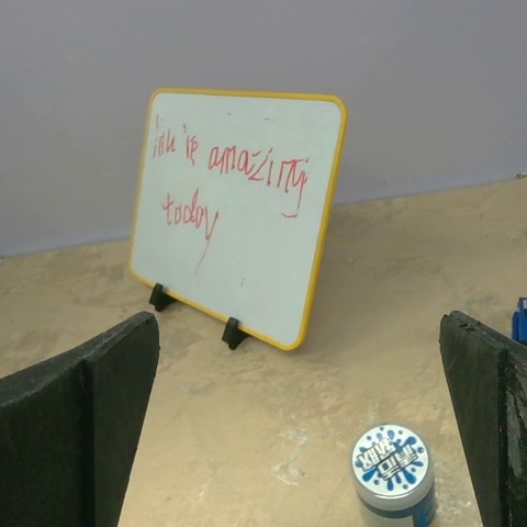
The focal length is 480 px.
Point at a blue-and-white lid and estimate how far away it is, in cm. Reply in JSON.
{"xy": [390, 460], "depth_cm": 36.4}
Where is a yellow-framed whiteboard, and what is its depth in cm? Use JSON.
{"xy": [242, 147], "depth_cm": 57.0}
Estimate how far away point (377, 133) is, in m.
0.737
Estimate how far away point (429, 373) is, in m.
0.500
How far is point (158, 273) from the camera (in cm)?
67.9
